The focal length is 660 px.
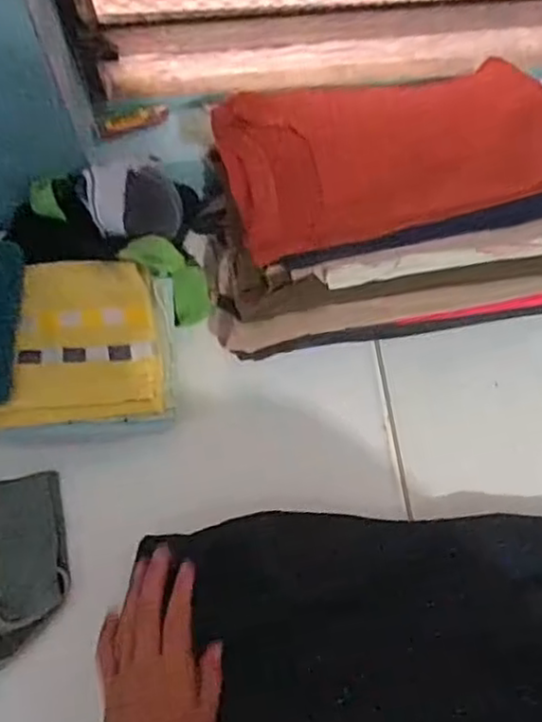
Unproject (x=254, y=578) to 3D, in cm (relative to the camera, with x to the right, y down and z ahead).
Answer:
(-1.3, 18.1, 54.1)

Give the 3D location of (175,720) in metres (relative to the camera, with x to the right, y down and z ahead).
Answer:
(-0.063, 0.240, 0.433)

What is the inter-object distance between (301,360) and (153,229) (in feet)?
0.605

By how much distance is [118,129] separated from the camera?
678 mm

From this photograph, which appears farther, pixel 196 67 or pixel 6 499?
pixel 196 67

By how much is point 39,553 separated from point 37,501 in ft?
0.143

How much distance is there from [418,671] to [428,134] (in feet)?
1.481

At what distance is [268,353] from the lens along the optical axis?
0.628 m

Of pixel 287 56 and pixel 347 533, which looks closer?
pixel 347 533

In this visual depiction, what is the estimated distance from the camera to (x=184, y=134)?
689mm

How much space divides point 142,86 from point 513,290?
429 mm

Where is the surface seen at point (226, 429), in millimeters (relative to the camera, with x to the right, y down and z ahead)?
(-40, 64, 613)

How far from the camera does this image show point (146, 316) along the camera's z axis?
24.15 inches

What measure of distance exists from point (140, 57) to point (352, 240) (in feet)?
1.060

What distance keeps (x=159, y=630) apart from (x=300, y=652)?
0.128 metres

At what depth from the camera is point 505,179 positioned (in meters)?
0.558

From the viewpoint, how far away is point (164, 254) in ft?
2.073

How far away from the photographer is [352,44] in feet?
2.416

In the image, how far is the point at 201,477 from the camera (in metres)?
0.596

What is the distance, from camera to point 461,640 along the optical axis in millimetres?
520

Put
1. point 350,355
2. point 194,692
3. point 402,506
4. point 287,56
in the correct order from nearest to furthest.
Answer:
point 194,692 < point 402,506 < point 350,355 < point 287,56

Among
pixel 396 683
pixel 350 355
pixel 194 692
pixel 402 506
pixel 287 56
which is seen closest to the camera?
pixel 194 692

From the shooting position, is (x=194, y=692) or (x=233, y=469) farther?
(x=233, y=469)
